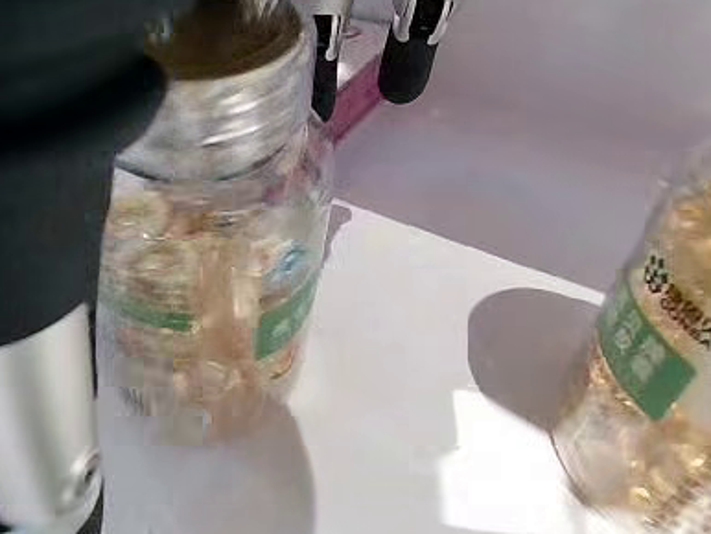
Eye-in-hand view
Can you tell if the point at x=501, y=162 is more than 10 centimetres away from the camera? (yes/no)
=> Yes.
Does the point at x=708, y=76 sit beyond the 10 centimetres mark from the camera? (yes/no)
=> Yes.
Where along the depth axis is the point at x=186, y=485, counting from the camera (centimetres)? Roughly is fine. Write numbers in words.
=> Fifteen centimetres.
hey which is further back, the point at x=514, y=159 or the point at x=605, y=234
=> The point at x=514, y=159.
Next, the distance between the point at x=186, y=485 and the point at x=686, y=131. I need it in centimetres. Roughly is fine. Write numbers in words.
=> Twenty-seven centimetres.
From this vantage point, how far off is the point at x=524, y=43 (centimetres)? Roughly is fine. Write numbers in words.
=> Twenty-nine centimetres.
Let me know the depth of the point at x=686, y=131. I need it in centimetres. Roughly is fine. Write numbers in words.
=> Twenty-eight centimetres.
